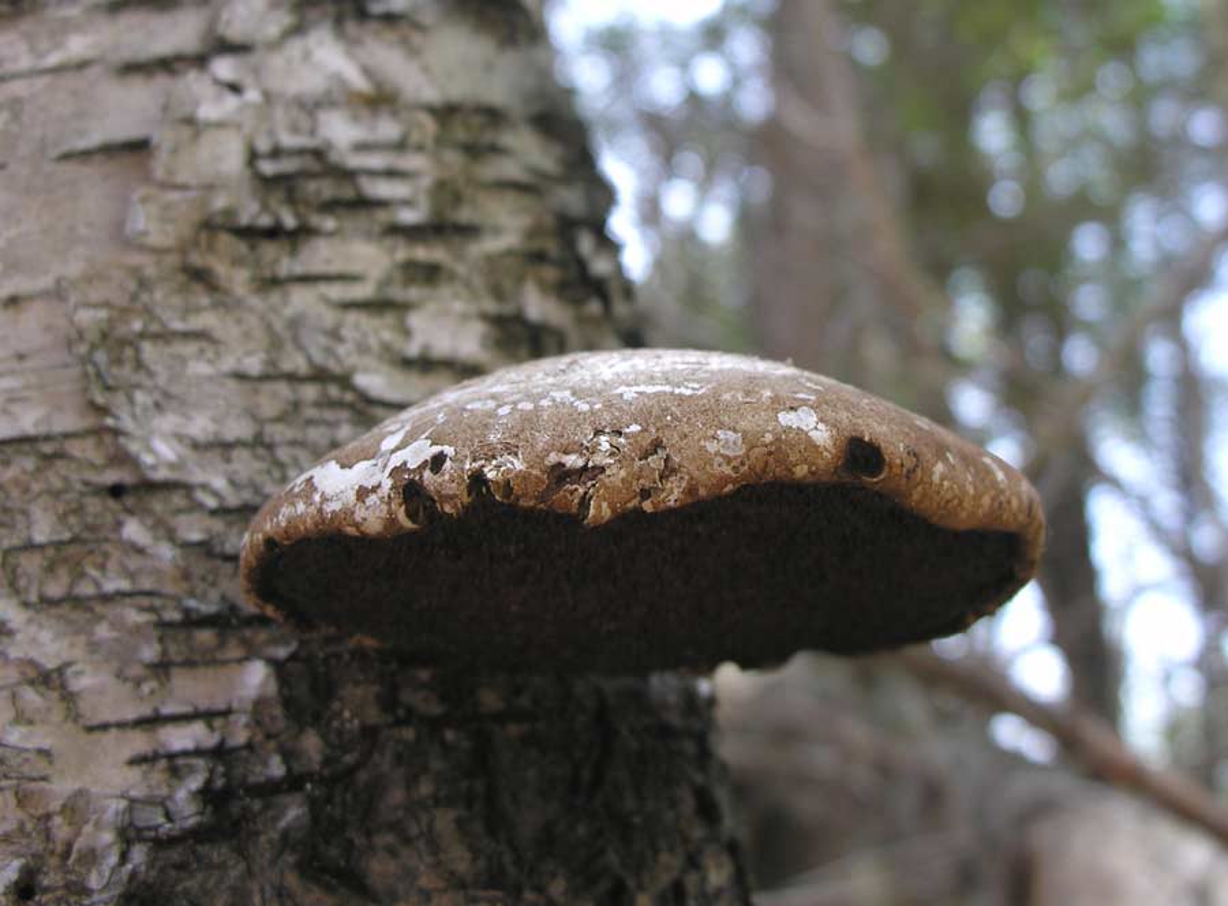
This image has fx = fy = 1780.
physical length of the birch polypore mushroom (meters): 0.15
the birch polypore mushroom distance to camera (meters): 0.33
